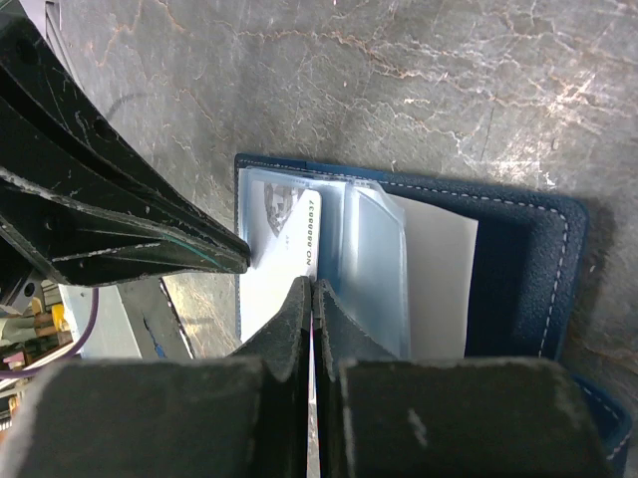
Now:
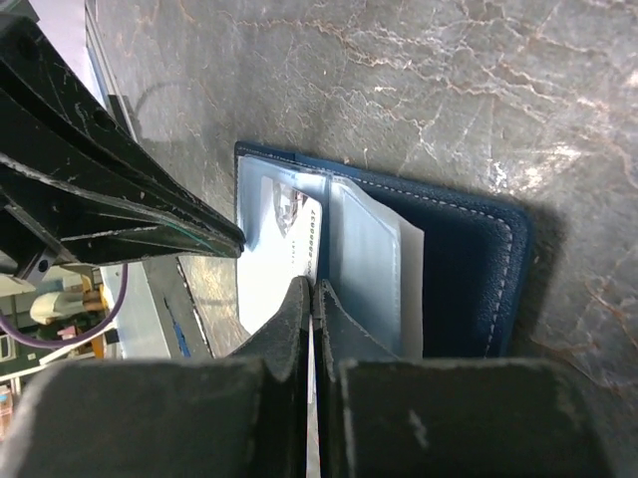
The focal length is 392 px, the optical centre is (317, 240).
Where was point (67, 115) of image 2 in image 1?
[67, 124]
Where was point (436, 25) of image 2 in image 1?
[476, 38]
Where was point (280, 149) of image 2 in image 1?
[290, 160]
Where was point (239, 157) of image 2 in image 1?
[240, 170]
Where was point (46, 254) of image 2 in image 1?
[32, 277]
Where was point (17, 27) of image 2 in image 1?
[15, 28]
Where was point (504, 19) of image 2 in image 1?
[555, 33]
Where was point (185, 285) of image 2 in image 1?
[170, 304]
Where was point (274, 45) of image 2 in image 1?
[284, 56]
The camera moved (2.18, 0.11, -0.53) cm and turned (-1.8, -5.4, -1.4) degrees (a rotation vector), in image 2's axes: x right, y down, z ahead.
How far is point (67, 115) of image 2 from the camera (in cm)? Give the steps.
Same point in image 1: (67, 124)
Lens distortion: small
Corrected for the turn = (67, 124) rotated by (1.8, 5.4, 1.4) degrees = (117, 112)
Parallax in x = 117 - 67 = 50 px
Pixels from centre = 117 - 317 = -200 px
Depth = (focal length * move right - pixels from centre * move ahead) / parallax = (392 * 2.18 - (-200) * (-0.53)) / 50 = (854.56 - 106) / 50 = 748.56 / 50 = 15.0 cm
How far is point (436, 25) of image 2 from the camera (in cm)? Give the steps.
Same point in image 1: (476, 38)
Lens distortion: small
Corrected for the turn = (476, 38) rotated by (1.8, 5.4, 1.4) degrees = (530, 17)
Parallax in x = 530 - 436 = 94 px
Pixels from centre = 530 - 317 = 213 px
Depth = (focal length * move right - pixels from centre * move ahead) / parallax = (392 * 2.18 - 213 * (-0.53)) / 94 = (854.56 - (-112.89)) / 94 = 967.45 / 94 = 10.3 cm
